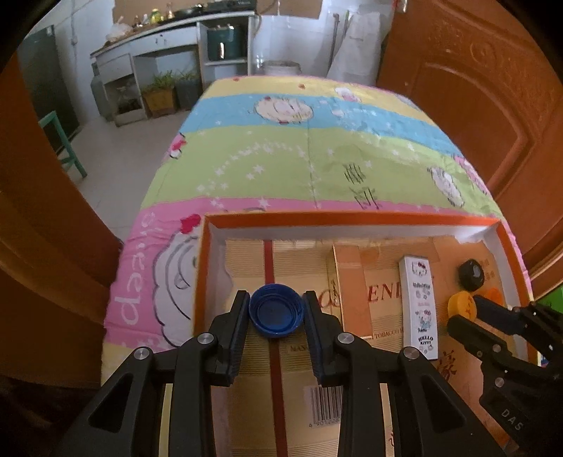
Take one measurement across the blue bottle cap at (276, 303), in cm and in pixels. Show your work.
Physical size ≈ 3.0 cm
Edges: (276, 283), (276, 338)
Size in pixels = 338 - 283 = 55 px
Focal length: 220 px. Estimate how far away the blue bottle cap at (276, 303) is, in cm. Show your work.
Distance = focal length · physical size / size in pixels = 220 · 3.0 / 55 = 12.0 cm
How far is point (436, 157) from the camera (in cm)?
24.5
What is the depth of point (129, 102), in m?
1.180
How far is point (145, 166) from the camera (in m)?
1.001
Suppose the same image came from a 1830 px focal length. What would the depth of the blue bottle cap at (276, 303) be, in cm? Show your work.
Distance = focal length · physical size / size in pixels = 1830 · 3.0 / 55 = 99.8 cm
